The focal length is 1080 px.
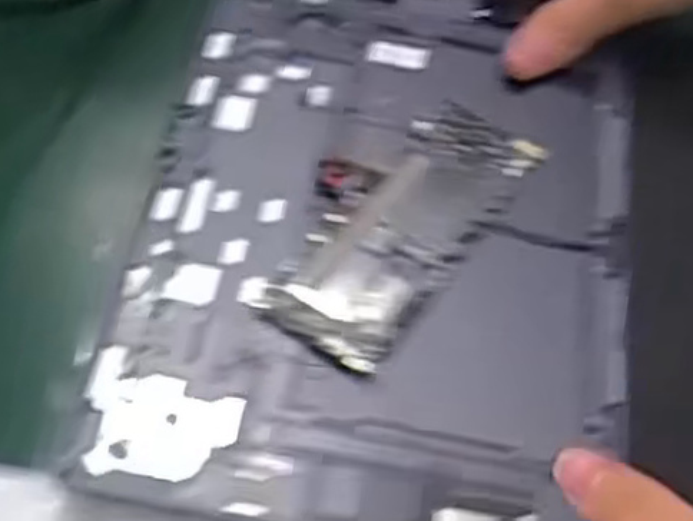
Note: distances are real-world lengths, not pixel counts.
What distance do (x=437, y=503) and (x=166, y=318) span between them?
104mm

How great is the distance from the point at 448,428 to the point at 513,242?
81 mm

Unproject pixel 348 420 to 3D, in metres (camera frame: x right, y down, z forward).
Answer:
(0.001, 0.049, 0.333)

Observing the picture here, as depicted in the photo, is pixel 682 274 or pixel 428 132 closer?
pixel 428 132

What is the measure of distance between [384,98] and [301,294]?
0.102 metres

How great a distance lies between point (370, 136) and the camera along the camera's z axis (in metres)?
0.405

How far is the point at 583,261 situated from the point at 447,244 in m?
0.049

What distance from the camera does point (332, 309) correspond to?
35.2 cm

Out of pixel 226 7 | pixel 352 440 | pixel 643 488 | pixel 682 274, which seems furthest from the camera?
pixel 682 274

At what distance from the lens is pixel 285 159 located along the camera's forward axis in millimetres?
393

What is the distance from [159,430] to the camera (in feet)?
1.068

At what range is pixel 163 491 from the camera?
0.312 m

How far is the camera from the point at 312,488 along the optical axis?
12.52 inches

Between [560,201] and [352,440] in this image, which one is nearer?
[352,440]

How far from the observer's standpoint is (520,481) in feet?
1.070

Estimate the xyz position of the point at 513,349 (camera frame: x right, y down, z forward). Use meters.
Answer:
(0.055, 0.029, 0.354)

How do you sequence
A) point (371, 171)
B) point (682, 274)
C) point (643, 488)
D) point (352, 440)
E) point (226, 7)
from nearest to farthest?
1. point (643, 488)
2. point (352, 440)
3. point (371, 171)
4. point (226, 7)
5. point (682, 274)

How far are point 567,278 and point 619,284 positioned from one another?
0.058 ft

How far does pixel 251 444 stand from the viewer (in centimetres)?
32.4

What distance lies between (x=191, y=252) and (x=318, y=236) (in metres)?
0.043

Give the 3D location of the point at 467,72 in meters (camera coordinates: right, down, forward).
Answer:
(0.048, -0.074, 0.431)

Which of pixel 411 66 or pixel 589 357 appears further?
pixel 411 66

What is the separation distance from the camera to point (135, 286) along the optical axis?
1.157 feet
